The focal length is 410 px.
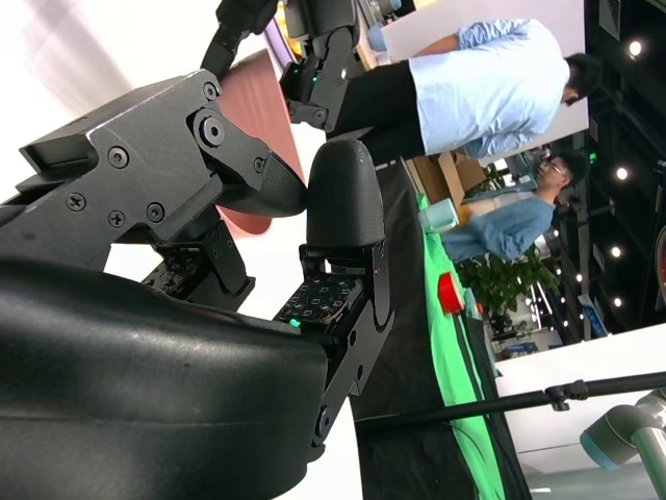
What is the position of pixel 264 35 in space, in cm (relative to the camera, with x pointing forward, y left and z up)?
(68.0, 11.8, 36.1)

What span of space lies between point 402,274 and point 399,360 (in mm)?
224

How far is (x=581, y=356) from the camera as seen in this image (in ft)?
6.466

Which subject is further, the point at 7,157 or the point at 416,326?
the point at 416,326

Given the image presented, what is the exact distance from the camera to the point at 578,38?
6.589 ft

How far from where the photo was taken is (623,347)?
6.262ft

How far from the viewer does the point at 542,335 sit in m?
4.527

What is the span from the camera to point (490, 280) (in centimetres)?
369.9

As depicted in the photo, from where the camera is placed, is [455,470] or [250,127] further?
[455,470]

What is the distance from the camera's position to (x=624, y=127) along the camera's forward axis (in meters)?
4.122

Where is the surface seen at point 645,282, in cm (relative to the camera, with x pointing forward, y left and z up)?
(459.4, -351.0, -34.0)

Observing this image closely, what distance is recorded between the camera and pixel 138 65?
37.9 cm

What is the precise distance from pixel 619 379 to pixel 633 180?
459.3 centimetres

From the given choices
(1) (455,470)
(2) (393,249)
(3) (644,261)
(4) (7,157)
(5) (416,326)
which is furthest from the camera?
(3) (644,261)

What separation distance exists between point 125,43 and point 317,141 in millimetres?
468

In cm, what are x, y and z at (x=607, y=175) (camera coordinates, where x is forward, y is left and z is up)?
(457.3, -305.5, 87.0)

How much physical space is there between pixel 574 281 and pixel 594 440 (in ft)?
13.535

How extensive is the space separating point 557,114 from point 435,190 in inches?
33.09

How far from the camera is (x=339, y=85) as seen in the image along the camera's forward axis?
0.992ft

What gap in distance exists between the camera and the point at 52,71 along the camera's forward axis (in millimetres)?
283

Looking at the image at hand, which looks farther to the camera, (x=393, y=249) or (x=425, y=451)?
(x=393, y=249)

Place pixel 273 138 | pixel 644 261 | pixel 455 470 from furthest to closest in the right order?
pixel 644 261 → pixel 455 470 → pixel 273 138

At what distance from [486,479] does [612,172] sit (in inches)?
190.98
